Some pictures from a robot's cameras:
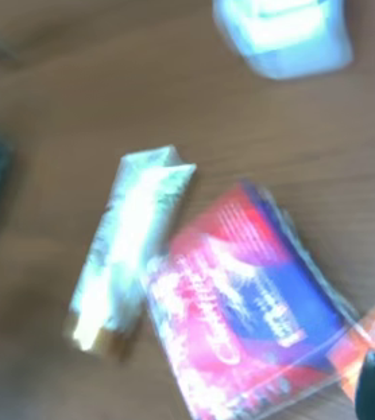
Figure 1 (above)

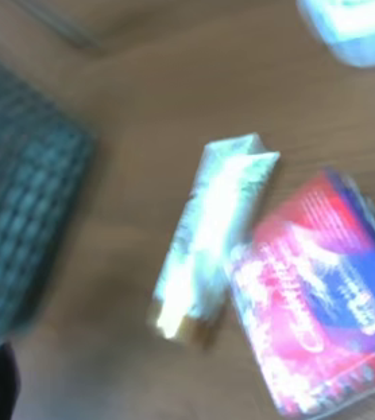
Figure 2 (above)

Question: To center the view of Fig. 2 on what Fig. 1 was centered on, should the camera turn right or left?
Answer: right

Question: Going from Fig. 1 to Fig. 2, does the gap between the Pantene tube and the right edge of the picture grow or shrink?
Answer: shrink

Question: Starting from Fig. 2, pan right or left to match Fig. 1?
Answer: right

